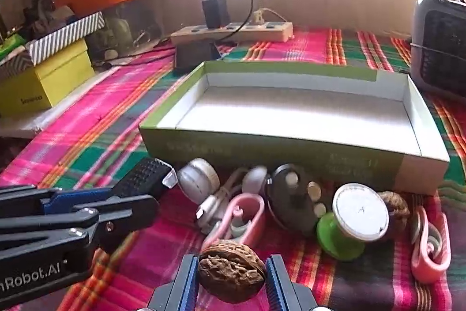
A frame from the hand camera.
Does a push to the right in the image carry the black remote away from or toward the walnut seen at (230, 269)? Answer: Toward
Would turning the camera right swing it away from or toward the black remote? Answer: Away from
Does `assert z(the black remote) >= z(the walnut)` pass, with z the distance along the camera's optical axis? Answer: Yes
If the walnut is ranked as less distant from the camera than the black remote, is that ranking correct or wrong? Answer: Correct
